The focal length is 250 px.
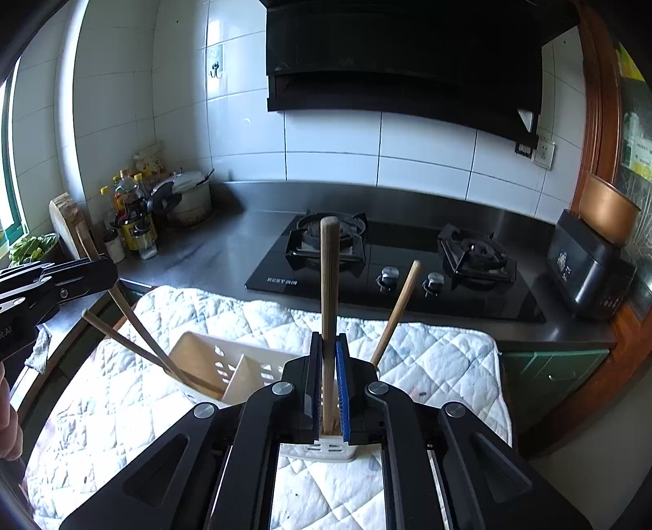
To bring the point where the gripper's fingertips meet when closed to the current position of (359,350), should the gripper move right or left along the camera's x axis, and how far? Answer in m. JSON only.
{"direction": "right", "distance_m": 0.053}

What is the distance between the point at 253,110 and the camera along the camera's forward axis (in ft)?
2.393

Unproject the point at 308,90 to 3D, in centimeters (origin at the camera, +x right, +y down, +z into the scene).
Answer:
(-5.0, -57.5, 61.5)

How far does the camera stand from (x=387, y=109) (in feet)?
1.982

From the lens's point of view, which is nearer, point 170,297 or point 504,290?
point 170,297

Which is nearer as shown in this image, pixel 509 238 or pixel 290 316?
pixel 290 316

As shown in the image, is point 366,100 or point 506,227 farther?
point 506,227

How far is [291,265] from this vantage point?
0.618 m

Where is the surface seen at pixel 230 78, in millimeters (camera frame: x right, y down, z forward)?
(-346, -732, 659)

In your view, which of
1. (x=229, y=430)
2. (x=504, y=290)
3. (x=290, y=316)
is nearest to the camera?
(x=229, y=430)

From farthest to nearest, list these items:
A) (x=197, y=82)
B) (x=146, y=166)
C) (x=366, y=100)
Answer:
1. (x=146, y=166)
2. (x=197, y=82)
3. (x=366, y=100)

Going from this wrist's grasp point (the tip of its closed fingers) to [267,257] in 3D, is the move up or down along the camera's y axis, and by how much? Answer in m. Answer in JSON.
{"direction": "up", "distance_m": 0.089}

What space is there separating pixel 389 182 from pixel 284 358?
75.3 cm

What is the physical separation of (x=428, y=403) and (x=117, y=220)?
984 mm

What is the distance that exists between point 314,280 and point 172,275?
1.282 ft

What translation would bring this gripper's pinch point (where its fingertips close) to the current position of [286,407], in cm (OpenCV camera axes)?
(-1.4, 0.6, -5.6)

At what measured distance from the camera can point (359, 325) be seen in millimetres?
430

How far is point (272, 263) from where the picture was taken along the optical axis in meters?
0.624

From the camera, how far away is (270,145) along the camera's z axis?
2.635 feet

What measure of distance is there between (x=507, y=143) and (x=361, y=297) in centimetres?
74.7

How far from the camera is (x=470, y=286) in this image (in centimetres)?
55.1

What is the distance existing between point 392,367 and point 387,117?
2.393 feet

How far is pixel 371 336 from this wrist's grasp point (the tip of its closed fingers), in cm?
29.7

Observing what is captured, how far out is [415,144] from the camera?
2.304 ft

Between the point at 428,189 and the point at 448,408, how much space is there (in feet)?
2.821

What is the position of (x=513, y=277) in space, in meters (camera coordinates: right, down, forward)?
(0.518, -0.001, 0.549)

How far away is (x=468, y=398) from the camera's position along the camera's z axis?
0.977 feet
